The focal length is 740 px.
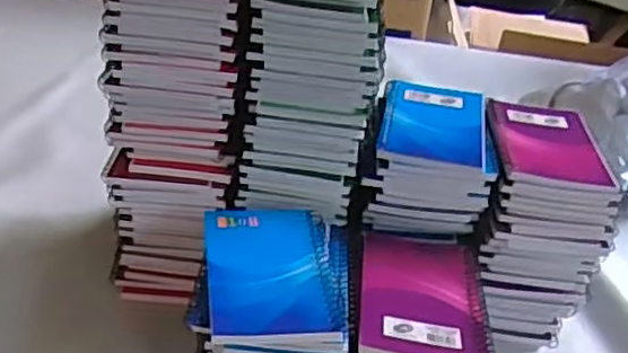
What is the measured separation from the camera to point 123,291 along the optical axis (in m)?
0.63

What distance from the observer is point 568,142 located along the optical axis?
621mm

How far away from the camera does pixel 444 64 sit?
1245mm

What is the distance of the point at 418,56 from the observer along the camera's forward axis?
50.07 inches

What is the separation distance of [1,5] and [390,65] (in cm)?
65.7

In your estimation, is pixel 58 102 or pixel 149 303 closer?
pixel 149 303

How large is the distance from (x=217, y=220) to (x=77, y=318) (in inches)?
6.30

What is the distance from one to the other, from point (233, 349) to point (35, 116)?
55.6 cm

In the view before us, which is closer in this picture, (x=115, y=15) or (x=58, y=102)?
(x=115, y=15)

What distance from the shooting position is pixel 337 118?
554mm

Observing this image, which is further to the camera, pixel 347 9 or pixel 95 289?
pixel 95 289

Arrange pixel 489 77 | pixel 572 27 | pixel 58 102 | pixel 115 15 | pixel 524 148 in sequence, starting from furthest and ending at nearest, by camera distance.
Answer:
pixel 572 27 > pixel 489 77 > pixel 58 102 > pixel 524 148 > pixel 115 15

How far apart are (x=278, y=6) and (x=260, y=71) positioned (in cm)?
4.9

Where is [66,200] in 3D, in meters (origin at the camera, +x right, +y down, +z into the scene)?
(-0.255, 0.024, 0.756)

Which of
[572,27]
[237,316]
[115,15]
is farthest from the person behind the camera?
[572,27]

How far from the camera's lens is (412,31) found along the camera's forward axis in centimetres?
130.9

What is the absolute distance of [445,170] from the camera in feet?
1.85

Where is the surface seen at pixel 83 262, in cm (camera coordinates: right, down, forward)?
(-20.7, 7.7, 65.8)

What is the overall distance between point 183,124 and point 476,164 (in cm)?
22.4

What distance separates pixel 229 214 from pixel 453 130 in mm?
197

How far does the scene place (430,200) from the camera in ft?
1.90

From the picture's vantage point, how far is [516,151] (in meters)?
0.59

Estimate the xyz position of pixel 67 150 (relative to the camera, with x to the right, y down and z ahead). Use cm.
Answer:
(-28.7, -3.0, 85.6)
